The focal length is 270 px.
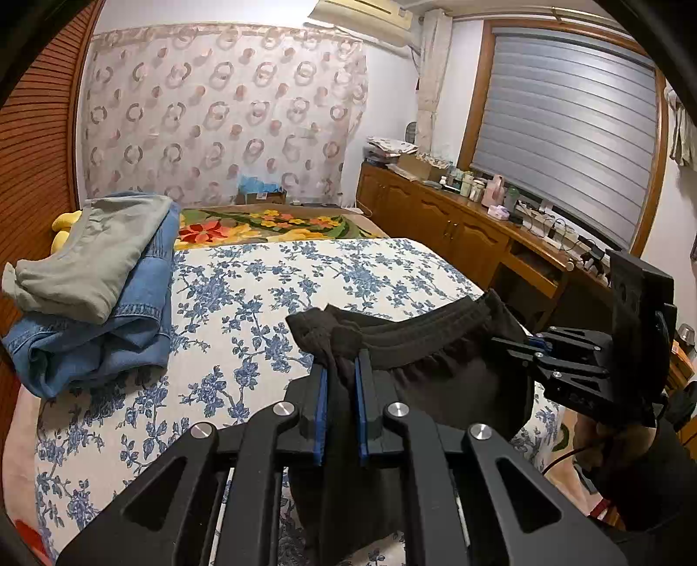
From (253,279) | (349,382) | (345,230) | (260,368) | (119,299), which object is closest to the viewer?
(349,382)

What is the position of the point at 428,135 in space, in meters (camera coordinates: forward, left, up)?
(1.863, -0.643, 1.183)

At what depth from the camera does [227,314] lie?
279 millimetres

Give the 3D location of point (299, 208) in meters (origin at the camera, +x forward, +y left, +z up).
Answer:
(1.405, 0.263, 0.406)

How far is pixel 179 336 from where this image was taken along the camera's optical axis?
234 mm

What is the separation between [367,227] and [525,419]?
1282mm

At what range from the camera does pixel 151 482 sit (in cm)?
3.8

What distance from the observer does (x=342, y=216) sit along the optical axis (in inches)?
56.53

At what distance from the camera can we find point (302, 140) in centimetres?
180.6

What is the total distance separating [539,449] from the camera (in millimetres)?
191

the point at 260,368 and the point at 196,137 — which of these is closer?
the point at 260,368

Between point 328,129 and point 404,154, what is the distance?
60.7 cm

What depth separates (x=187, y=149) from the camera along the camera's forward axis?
1446 millimetres

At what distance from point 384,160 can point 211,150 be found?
128.8cm

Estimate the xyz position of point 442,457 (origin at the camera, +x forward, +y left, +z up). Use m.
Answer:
(0.055, -0.024, -0.043)

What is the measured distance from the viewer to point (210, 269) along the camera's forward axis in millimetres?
344

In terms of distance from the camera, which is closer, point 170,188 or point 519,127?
point 519,127

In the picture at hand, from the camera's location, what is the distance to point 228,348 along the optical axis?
241mm

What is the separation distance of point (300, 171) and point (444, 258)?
1.226 m

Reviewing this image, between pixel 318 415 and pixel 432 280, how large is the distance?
407 mm

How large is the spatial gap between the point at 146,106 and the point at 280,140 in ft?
3.445

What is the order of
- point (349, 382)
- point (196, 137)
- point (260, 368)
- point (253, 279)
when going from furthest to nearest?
point (196, 137)
point (253, 279)
point (260, 368)
point (349, 382)

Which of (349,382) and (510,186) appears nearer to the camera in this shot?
(349,382)
